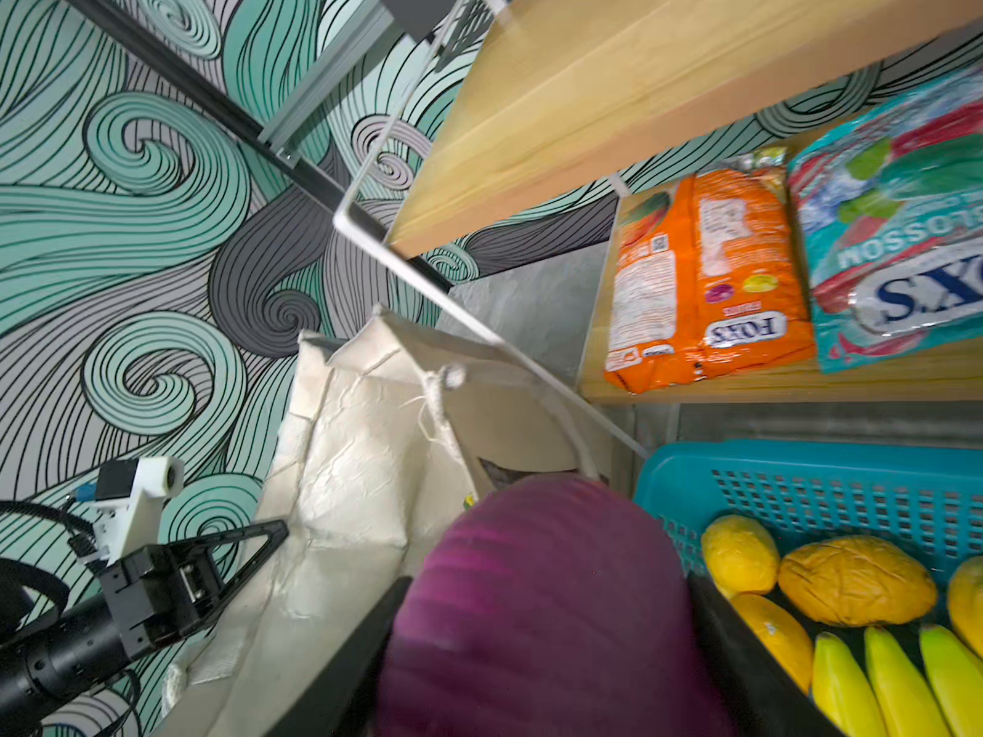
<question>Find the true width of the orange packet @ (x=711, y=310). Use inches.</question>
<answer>Roughly 4.5 in</answer>
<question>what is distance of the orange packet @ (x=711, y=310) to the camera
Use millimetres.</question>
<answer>Roughly 256 mm</answer>
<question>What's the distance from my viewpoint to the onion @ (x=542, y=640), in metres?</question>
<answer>Roughly 0.062 m</answer>
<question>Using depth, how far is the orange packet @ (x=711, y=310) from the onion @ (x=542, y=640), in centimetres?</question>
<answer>Roughly 23.0 cm</answer>
